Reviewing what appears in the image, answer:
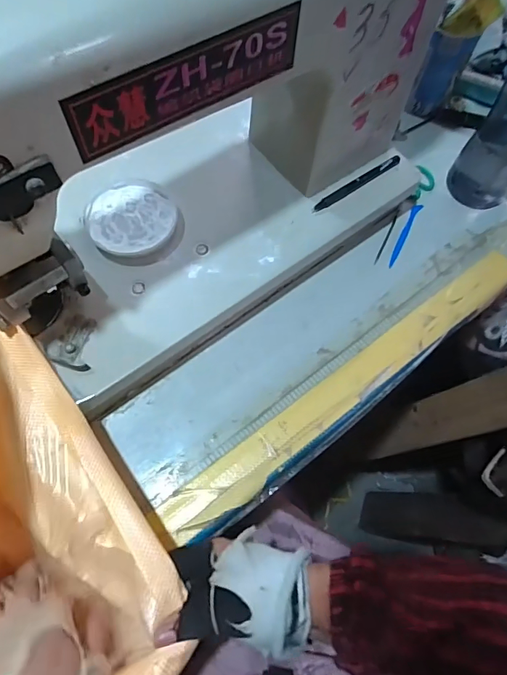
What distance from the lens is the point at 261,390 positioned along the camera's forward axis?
452mm

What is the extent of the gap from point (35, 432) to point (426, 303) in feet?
1.358

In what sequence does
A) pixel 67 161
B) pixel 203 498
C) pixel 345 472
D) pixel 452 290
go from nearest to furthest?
pixel 67 161
pixel 203 498
pixel 452 290
pixel 345 472

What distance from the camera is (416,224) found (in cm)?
54.4

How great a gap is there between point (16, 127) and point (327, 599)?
0.343m

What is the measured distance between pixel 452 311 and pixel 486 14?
1.142 feet

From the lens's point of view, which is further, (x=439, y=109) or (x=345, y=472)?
(x=345, y=472)

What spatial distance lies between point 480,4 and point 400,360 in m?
0.424

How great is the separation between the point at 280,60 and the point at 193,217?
0.188 metres

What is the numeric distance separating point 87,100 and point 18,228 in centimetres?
9.2

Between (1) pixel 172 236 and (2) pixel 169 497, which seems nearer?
(2) pixel 169 497

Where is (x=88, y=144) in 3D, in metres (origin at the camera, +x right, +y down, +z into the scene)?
(-0.098, -0.115, 0.264)

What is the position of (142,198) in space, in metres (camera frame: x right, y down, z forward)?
(-0.117, -0.147, 0.470)

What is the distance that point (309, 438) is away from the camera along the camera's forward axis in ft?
1.427

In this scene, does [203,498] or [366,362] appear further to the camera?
[366,362]

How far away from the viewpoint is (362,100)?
406 millimetres

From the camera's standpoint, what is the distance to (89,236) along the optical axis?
1.459 feet

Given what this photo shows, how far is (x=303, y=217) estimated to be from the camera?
0.470 metres

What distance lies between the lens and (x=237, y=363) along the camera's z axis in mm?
463

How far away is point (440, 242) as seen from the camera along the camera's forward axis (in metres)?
0.534

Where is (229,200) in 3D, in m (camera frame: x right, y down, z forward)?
(-0.025, -0.145, 0.473)

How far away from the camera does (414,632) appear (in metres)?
0.282

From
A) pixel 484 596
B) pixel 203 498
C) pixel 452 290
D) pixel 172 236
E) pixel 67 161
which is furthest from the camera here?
pixel 452 290
